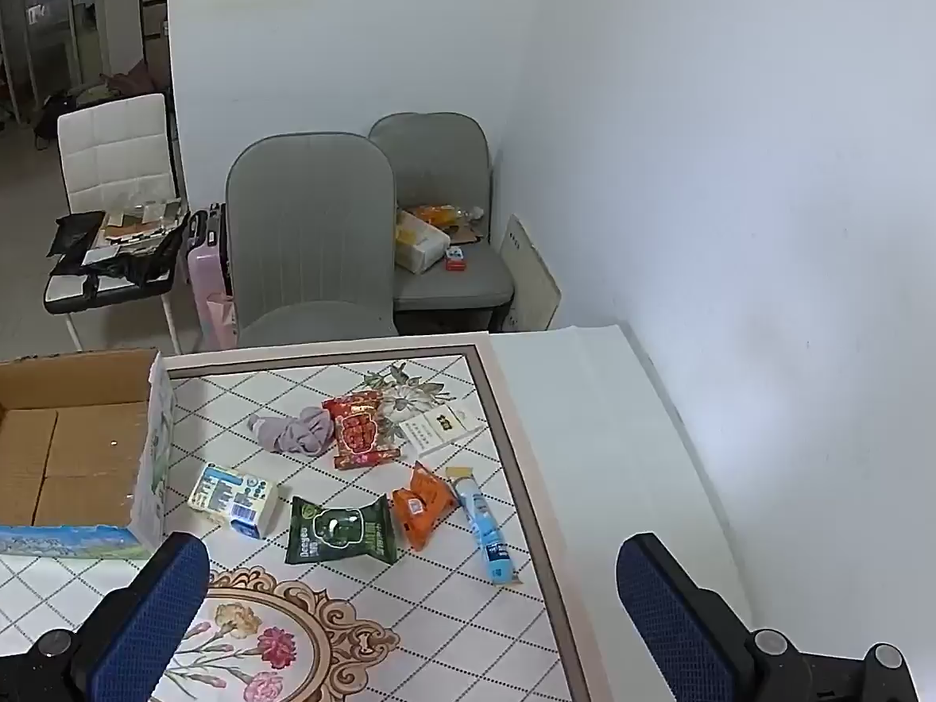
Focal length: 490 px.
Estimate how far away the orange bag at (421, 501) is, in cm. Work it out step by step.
True size ≈ 7.4 cm
Edges: (402, 526), (440, 478)
Apparent size = sqrt((440 - 402)^2 + (526 - 478)^2) = 61 px
Depth = focal length * true size / apparent size = 490 * 7.4 / 61 = 59.4 cm
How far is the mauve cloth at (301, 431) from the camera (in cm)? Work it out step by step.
True size ≈ 10.0 cm
Edges: (256, 431), (332, 431)
Apparent size = 332 - 256 = 76 px
Depth = focal length * true size / apparent size = 490 * 10.0 / 76 = 64.5 cm
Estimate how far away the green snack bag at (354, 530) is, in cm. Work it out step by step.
True size ≈ 12.2 cm
Edges: (290, 530), (392, 530)
Apparent size = 392 - 290 = 102 px
Depth = focal length * true size / apparent size = 490 * 12.2 / 102 = 58.6 cm
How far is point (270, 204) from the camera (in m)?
1.001
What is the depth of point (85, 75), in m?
2.822
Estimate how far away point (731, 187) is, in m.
0.583
